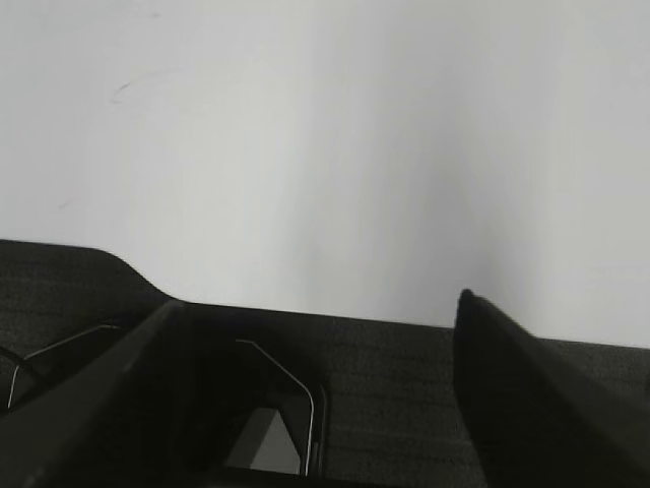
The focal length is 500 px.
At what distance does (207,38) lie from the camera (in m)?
0.295

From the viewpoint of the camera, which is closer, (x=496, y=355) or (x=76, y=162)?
(x=496, y=355)

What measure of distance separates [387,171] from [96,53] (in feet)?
0.608

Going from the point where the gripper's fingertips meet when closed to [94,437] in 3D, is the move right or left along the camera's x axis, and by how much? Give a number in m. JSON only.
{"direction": "left", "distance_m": 0.032}

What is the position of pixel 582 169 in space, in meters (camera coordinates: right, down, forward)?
(0.141, -0.031, 0.278)

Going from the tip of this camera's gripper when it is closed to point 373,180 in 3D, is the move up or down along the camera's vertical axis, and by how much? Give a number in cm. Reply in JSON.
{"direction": "up", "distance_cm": 5.1}

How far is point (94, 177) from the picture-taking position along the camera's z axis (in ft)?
0.948

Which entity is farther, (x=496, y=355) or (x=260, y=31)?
(x=260, y=31)

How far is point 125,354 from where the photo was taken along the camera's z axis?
9.2 cm

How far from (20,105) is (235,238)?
0.151 metres

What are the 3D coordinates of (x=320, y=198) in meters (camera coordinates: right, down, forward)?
(-0.004, -0.015, 0.282)

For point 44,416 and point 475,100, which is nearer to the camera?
point 44,416

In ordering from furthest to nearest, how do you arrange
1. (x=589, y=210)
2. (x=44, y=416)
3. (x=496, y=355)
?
(x=589, y=210) > (x=496, y=355) > (x=44, y=416)

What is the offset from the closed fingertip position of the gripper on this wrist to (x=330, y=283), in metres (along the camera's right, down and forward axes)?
(0.003, 0.007, 0.155)

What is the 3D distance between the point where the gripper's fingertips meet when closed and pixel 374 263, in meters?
0.158

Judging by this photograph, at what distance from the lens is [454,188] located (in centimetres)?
27.9

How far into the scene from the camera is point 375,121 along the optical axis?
286 millimetres

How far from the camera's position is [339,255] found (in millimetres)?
278

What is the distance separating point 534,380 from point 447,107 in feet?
0.738

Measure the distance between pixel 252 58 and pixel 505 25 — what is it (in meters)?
0.147

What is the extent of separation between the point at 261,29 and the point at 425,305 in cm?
18.5

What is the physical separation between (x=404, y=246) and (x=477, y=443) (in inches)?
6.86

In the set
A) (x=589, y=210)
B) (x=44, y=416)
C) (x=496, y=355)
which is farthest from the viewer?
(x=589, y=210)

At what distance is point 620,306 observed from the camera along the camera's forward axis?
0.268 metres

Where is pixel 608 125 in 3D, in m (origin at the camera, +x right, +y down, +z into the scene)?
(0.157, -0.055, 0.280)

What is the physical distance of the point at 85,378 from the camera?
0.084m

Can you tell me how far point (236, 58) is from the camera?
29.3cm
